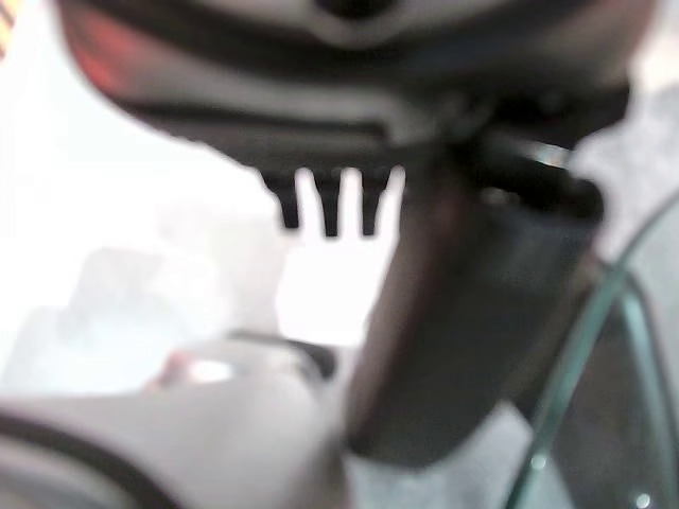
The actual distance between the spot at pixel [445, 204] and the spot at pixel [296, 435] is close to 7.6 cm.
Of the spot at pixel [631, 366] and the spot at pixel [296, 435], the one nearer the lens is the spot at pixel [296, 435].
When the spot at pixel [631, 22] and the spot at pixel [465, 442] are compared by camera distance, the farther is the spot at pixel [465, 442].
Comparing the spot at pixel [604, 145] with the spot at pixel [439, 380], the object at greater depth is the spot at pixel [604, 145].
